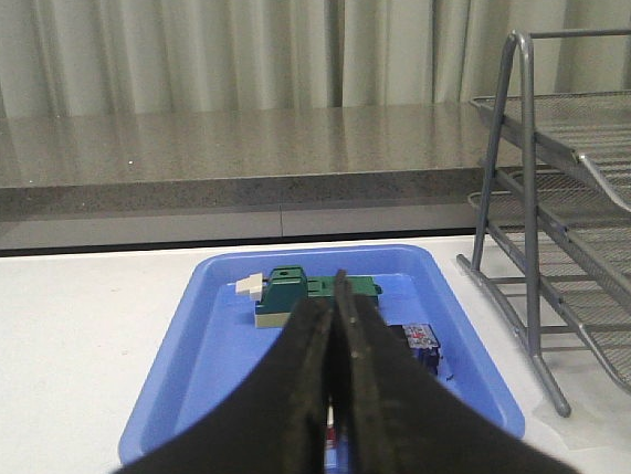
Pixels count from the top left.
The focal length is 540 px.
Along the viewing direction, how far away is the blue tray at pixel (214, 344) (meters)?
About 0.51 m

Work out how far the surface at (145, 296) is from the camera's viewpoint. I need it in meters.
About 0.61 m

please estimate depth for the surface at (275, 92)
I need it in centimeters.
About 115 cm

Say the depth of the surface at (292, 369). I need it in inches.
About 3 in

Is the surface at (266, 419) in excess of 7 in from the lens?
No

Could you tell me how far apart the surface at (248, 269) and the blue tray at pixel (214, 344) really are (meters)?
About 0.13 m

